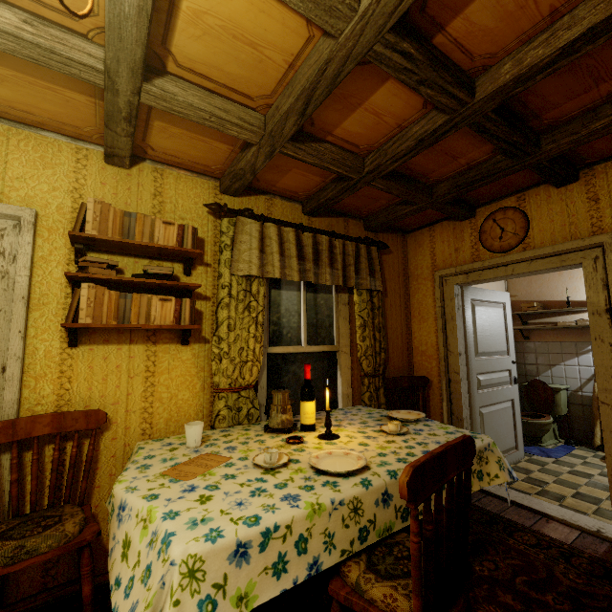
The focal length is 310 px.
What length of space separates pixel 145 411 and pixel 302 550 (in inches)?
60.0

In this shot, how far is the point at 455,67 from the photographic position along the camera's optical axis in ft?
5.19

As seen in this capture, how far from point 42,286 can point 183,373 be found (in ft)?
3.44

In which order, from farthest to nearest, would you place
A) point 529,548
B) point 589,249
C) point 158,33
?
point 589,249 > point 529,548 > point 158,33

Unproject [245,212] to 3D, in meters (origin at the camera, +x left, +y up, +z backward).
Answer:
(0.50, 0.77, -2.53)

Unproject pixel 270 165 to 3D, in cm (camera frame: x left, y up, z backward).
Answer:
(29, 113, -247)

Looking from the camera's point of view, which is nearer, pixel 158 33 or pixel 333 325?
pixel 158 33

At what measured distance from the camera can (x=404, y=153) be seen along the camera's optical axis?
6.97ft

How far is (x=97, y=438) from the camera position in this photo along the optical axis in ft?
6.58

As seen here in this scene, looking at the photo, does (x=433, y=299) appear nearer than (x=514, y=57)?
No

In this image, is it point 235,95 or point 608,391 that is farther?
point 608,391

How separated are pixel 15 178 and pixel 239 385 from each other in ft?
6.56

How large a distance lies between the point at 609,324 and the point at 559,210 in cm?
102

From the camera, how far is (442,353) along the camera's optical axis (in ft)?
11.3

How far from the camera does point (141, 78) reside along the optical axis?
1500 mm

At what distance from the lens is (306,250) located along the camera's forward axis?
2.82 metres

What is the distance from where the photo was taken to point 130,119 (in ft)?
5.79

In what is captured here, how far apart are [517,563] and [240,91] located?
347 centimetres

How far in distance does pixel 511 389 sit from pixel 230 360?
3.51 meters

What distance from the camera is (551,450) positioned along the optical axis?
4129 millimetres

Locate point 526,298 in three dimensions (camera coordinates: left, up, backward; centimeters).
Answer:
(-371, 12, -515)

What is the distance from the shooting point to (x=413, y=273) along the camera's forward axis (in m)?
3.89

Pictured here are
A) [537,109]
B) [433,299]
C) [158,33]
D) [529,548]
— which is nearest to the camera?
[158,33]
